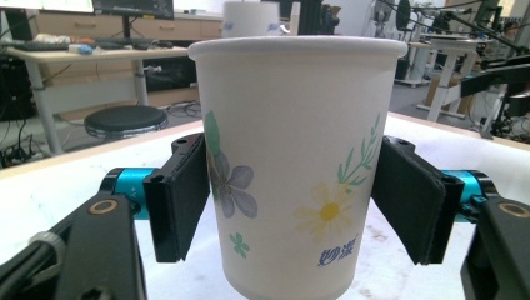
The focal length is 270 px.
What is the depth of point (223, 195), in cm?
7.8
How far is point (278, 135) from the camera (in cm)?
6.3
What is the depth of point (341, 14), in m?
4.20
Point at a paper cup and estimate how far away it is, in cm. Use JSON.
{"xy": [250, 18], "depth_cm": 24.1}
